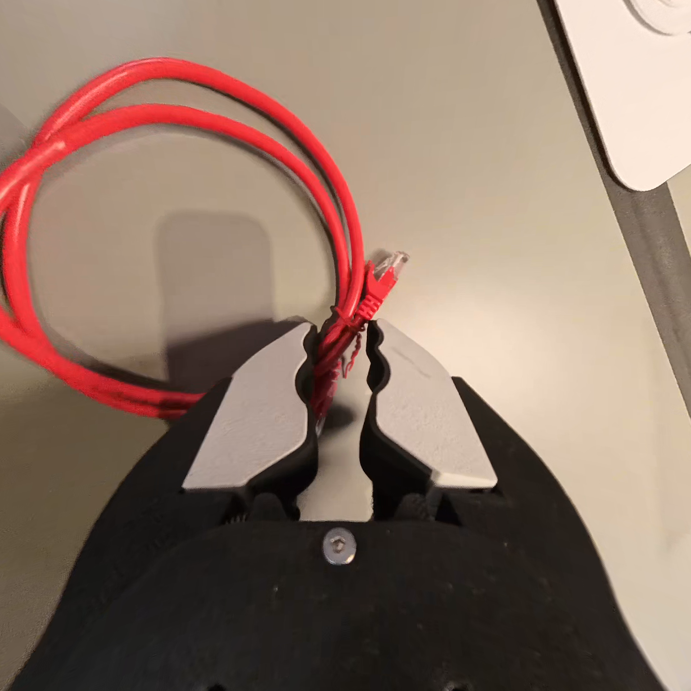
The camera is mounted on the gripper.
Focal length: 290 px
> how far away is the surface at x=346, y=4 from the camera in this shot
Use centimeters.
13.7 cm
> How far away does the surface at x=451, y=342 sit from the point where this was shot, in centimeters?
16.7 cm
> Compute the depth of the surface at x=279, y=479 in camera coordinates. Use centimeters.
6.8 cm
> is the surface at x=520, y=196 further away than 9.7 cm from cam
yes
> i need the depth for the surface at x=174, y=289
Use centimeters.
13.2 cm
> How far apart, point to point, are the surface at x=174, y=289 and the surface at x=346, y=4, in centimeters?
15.6 cm
